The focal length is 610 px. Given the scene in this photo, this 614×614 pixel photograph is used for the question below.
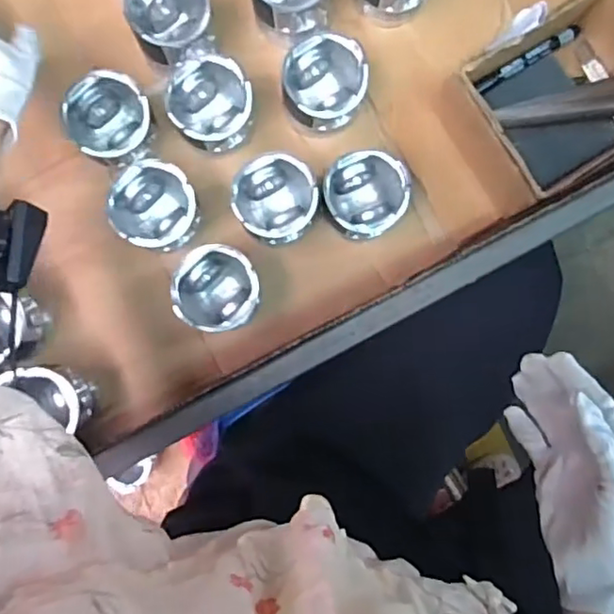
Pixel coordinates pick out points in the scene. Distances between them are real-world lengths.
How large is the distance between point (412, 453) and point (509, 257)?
21.5 centimetres

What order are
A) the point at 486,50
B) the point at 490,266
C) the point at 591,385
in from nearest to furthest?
the point at 591,385
the point at 490,266
the point at 486,50

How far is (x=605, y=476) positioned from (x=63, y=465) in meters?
0.319

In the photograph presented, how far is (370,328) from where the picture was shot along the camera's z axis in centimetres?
47.9

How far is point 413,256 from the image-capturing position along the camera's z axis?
2.184ft

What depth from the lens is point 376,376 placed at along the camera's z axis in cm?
58.3

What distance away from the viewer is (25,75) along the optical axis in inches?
19.53

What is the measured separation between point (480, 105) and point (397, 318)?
243mm

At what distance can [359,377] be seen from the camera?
582 millimetres

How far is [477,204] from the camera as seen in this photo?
2.172 feet

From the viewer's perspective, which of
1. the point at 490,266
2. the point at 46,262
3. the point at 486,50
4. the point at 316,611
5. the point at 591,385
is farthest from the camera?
the point at 46,262

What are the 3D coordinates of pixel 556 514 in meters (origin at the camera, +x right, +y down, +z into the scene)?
(0.174, 0.145, 0.424)

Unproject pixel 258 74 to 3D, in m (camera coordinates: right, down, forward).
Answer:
(-0.054, -0.259, 0.676)

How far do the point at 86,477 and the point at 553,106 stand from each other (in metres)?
0.566

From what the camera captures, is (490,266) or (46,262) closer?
(490,266)

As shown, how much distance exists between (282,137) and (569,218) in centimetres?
33.2

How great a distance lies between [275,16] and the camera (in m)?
0.606

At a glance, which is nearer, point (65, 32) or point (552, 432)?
point (552, 432)

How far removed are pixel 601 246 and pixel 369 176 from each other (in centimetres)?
67.4

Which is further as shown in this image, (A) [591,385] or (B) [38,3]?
(B) [38,3]

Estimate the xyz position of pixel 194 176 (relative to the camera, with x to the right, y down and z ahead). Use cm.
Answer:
(-12.0, -13.9, 64.7)

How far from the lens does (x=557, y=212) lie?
1.599ft

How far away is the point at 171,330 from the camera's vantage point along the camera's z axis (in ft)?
2.196
